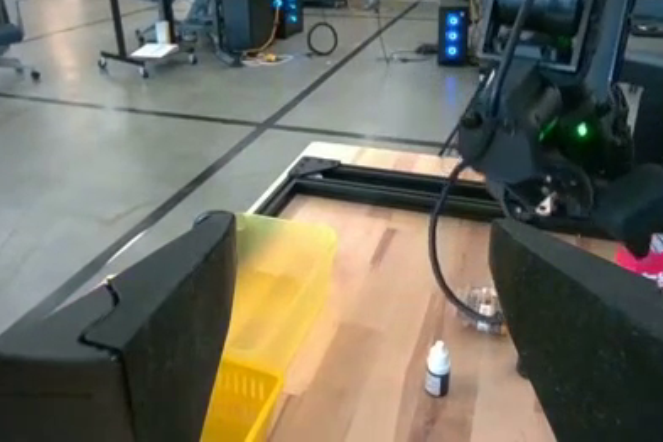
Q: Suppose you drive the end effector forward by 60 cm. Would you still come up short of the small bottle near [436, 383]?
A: nope
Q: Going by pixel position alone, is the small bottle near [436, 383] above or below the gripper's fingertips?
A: below
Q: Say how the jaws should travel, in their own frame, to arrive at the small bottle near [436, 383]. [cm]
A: 8.6 cm right, 27.4 cm down, 24.8 cm forward
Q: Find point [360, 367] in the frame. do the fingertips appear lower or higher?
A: higher
